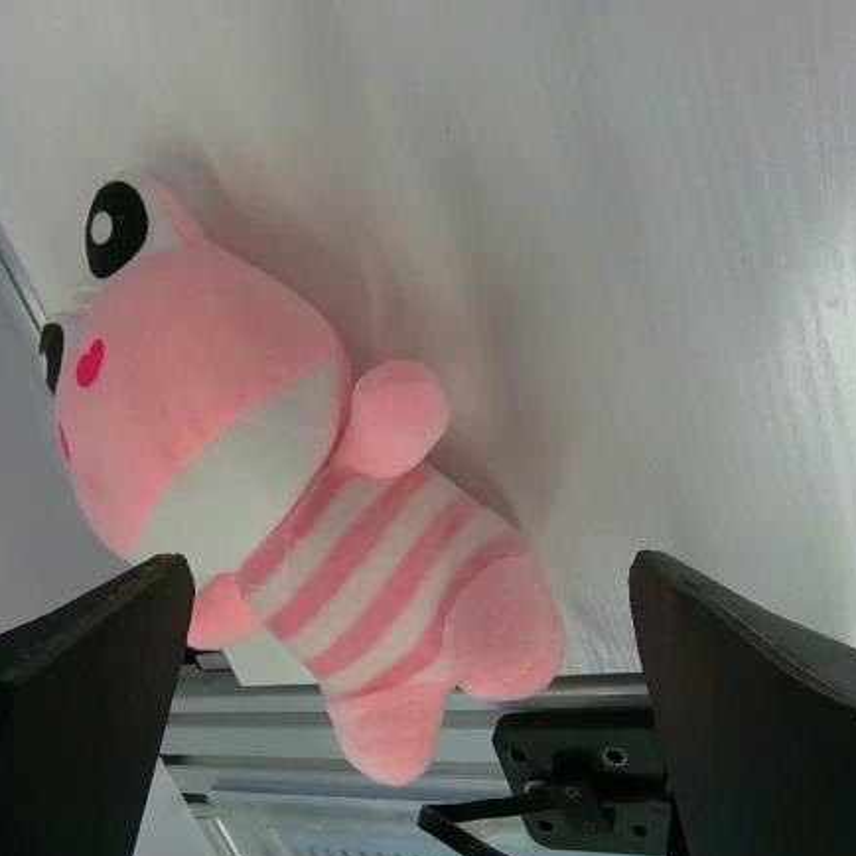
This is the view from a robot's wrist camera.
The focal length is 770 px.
left shift needed to align gripper with the pink striped toy at (223,442)? True or false?

true

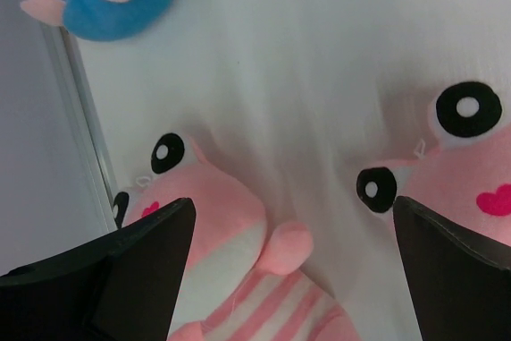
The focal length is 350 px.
left shift needed to align gripper with the pink striped toy at (248,308)? True or false?

true

